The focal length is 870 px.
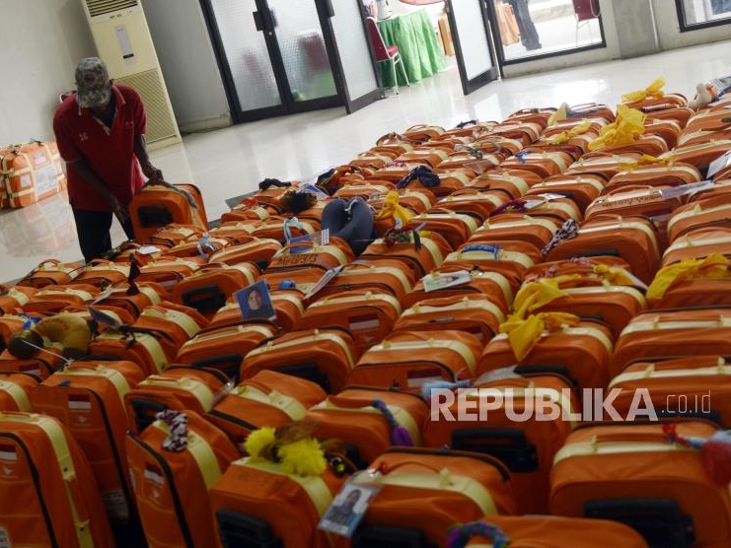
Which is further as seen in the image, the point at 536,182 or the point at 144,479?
the point at 536,182

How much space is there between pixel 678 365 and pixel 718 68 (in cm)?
711

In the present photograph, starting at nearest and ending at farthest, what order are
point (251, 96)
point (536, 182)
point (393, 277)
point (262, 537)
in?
point (262, 537) → point (393, 277) → point (536, 182) → point (251, 96)

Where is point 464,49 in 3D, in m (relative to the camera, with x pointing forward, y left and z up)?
(10.35, -1.17, 2.67)

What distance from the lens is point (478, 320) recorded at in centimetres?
249

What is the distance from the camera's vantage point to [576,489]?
1618mm

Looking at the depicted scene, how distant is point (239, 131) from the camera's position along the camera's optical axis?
12.6m

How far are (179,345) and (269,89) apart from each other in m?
10.6

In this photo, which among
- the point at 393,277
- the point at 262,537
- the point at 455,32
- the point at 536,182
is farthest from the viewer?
the point at 455,32

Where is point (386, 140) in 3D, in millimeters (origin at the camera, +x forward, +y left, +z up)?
(5639, -134, 865)

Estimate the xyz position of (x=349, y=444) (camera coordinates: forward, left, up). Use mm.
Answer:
(2051, 37, -400)

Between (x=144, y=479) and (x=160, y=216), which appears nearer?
(x=144, y=479)

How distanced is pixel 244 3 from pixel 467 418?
470 inches

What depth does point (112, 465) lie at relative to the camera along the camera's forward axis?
9.08 feet

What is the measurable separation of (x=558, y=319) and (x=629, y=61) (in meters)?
8.48

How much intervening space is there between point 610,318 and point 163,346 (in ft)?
5.16

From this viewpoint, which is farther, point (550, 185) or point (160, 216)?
point (160, 216)

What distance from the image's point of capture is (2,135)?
11.4 m

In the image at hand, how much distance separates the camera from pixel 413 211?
3.84 m

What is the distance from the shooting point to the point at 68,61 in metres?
12.7

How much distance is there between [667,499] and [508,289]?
4.07 ft

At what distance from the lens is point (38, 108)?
1208 centimetres

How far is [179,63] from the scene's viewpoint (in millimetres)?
13582
